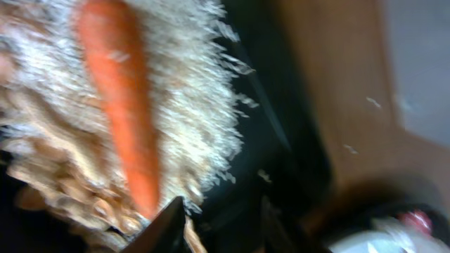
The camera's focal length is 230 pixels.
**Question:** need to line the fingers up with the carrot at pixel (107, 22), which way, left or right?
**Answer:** Hmm, left.

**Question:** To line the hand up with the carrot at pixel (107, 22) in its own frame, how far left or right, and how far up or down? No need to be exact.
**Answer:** It's 5 centimeters to the left and 7 centimeters up in the gripper's frame.

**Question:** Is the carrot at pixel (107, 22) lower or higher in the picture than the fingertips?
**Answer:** In the picture, the carrot at pixel (107, 22) appears higher than the fingertips.

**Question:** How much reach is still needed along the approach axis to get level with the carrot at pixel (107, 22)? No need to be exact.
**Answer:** The carrot at pixel (107, 22) is 4 centimeters ahead.

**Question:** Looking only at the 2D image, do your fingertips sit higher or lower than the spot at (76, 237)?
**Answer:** In the 2D image, the fingertips appear higher than the spot at (76, 237).

